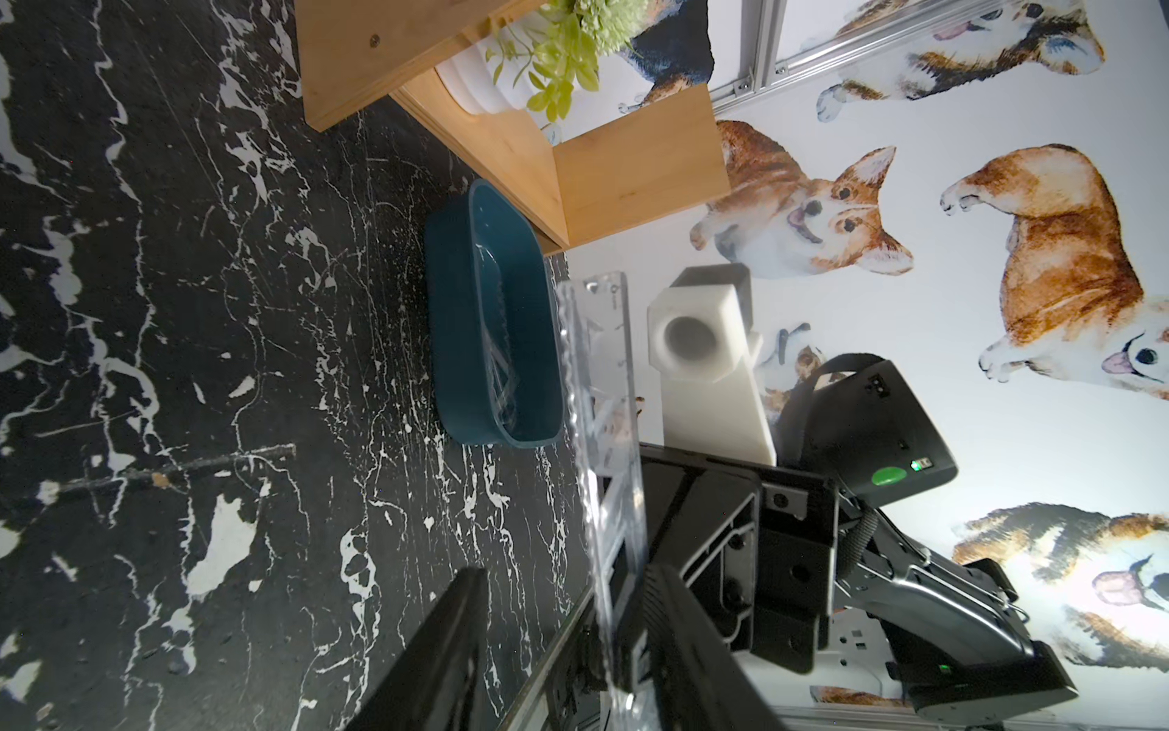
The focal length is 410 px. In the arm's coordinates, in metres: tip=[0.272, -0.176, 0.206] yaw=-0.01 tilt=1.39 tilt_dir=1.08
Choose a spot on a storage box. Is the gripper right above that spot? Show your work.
Storage box: at (443, 303)
Going straight down, the gripper lands at: (101, 613)
Gap right in the image ≈ 0.112 m
Gap up in the image ≈ 0.228 m
Image right, in the arm's axes = (cos(yaw), sin(yaw)) = (cos(-0.01), sin(-0.01)) = (1.000, -0.010)
Image up, in the arm's axes = (-sin(yaw), cos(yaw)) = (0.010, 1.000)
Move = gap right × image right + gap up × image up = 0.112 × (1.000, -0.010) + 0.228 × (0.010, 1.000) = (0.114, 0.227) m
Target = tip + move = (0.272, -0.176) + (0.114, 0.227) = (0.386, 0.051) m
Length of the move = √(0.114² + 0.227²) = 0.254 m
Lined up (within 0.02 m)? 0.254 ≥ 0.02, so no
